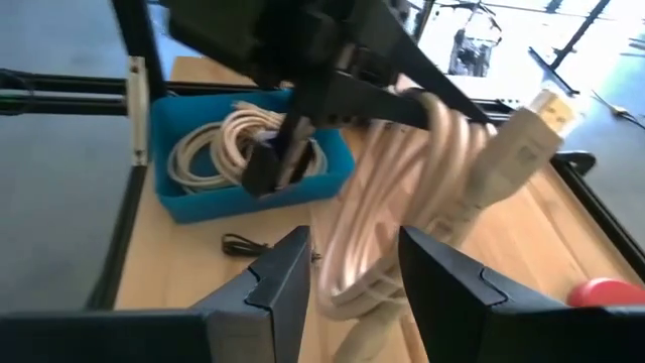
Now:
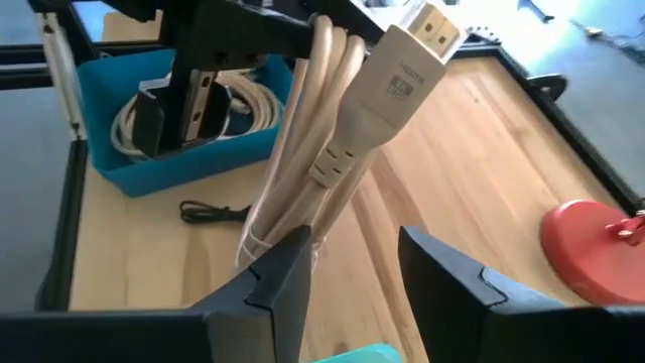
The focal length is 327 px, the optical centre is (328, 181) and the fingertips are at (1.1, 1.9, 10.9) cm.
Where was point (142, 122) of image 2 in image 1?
[257, 167]
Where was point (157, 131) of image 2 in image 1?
[269, 176]
